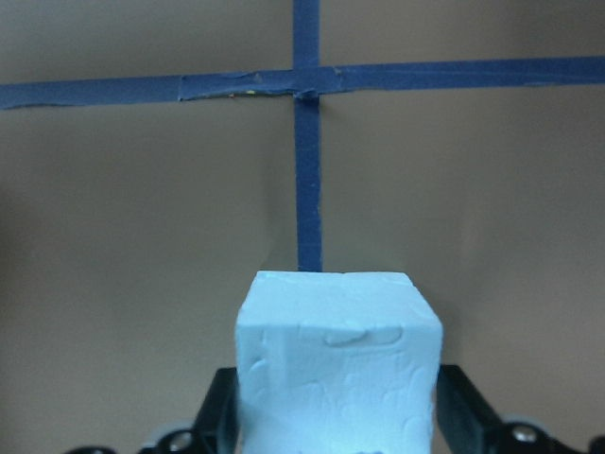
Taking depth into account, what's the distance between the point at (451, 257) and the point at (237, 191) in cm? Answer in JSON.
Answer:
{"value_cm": 9.1}
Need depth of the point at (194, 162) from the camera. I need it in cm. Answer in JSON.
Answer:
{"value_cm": 17.8}
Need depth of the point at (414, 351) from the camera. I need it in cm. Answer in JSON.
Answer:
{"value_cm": 12.2}
